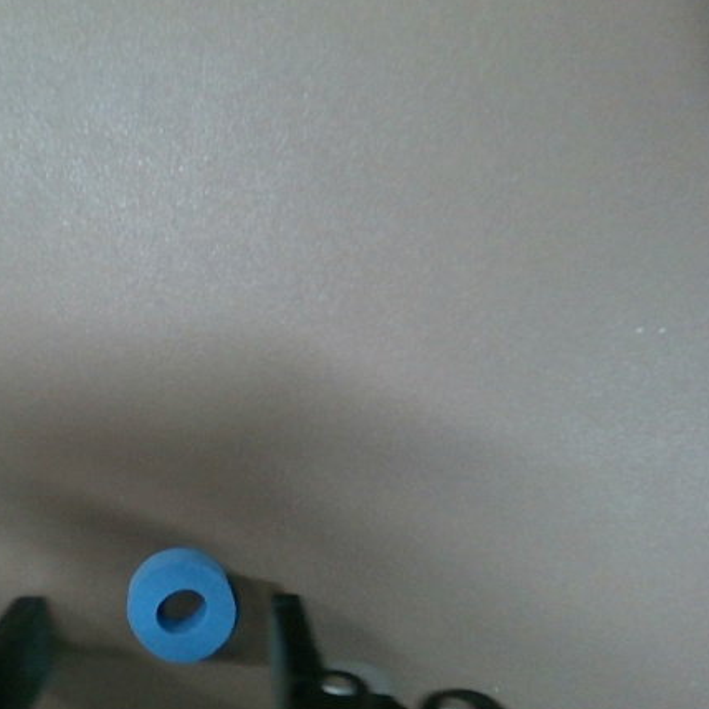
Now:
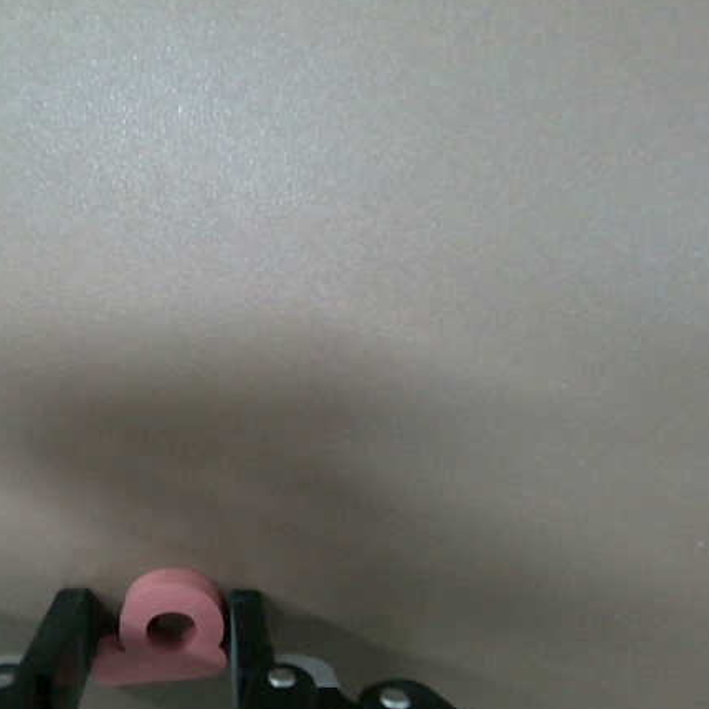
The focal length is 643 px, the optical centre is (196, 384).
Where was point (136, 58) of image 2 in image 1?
out of view
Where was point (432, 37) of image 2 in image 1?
[198, 311]
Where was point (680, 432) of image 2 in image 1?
[423, 669]
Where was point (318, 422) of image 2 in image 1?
[87, 647]
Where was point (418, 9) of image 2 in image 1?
[186, 286]
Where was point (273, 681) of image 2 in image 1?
on the gripper
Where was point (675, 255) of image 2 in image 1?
[417, 514]
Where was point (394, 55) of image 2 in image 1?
[163, 325]
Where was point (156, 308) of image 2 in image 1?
out of view
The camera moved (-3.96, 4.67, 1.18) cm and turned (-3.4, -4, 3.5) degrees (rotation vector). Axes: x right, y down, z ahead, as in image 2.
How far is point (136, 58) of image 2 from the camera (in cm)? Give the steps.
In image 1: out of view, so can't triangulate
Estimated depth ≈ 13.3 cm
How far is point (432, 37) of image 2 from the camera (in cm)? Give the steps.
In image 1: (198, 311)
Lens distortion: small
Without the rotation = (198, 311) rotated by (3.4, 4, -3.5) degrees = (237, 270)
Shift in y = 270 − 37 = 233 px
Pixels from centre = 270 − 384 = -114 px
Depth = (focal length × move down − pixels from centre × move ahead) / shift = (643 × 4.67 − (-114) × 1.18) / 233 = (3002.81 − (-134.52)) / 233 = 3137.33 / 233 = 13.5 cm
